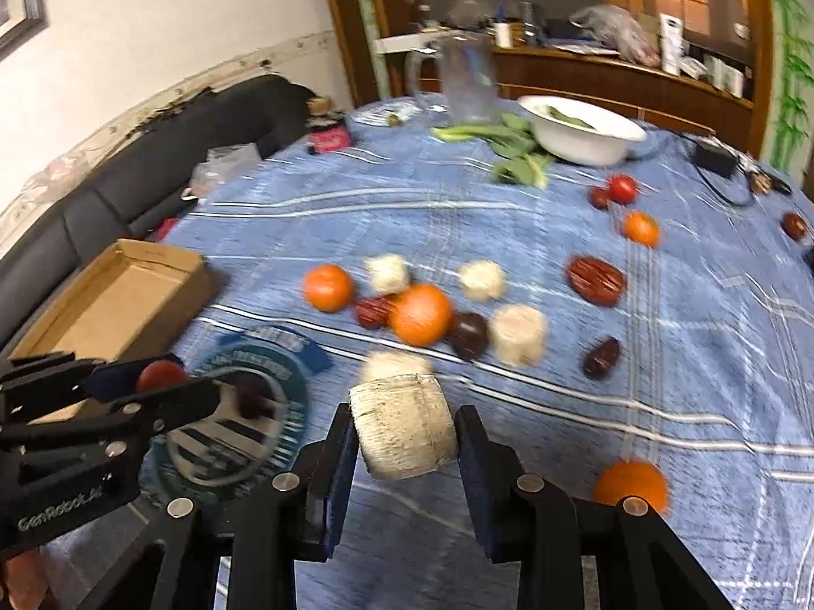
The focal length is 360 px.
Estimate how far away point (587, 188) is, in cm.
30.6
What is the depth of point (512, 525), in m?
0.064
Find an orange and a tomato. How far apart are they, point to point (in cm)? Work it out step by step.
Orange: at (419, 320), depth ~ 19.0 cm
Tomato: at (161, 375), depth ~ 14.0 cm
Offset in the image plane ~ 12.6 cm
Depth offset = 19.0 - 14.0 = 5.0 cm
Total distance = sqrt(offset in the image plane**2 + depth offset**2) = sqrt(12.6**2 + 5.0**2) = 13.6 cm
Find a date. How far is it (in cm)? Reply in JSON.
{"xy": [597, 280], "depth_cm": 19.7}
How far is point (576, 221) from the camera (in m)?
0.268
